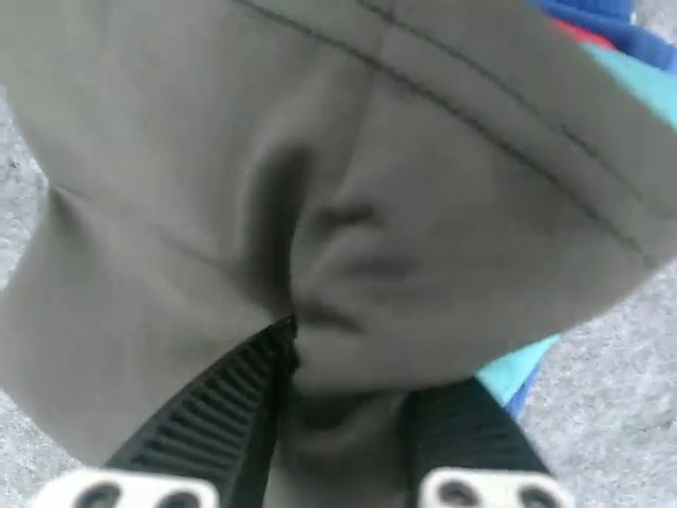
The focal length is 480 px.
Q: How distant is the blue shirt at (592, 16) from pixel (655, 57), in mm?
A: 22 mm
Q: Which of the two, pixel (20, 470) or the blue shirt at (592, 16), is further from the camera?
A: Pixel (20, 470)
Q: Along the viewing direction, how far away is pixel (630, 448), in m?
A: 0.230 m
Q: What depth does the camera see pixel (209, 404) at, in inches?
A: 3.7 in
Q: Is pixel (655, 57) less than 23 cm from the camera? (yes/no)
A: Yes
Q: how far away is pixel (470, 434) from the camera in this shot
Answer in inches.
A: 3.5 in
